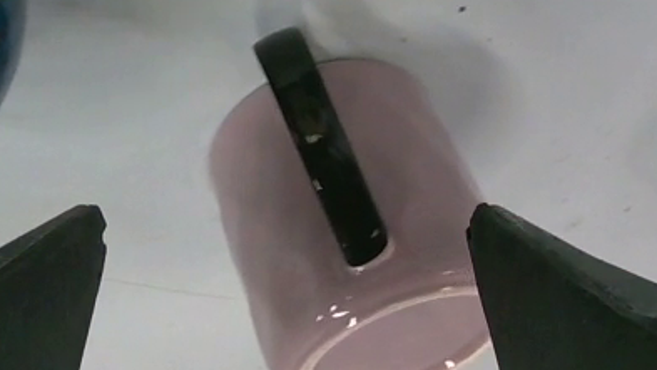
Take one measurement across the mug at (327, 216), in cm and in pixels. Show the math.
Physical span ~ 8.1 cm
Edge pixels: (229, 248), (466, 172)
Span in the image = sqrt((466 - 229)**2 + (248 - 172)**2) = 249 px
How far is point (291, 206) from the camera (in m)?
0.194
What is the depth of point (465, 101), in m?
0.259
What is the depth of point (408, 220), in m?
0.184
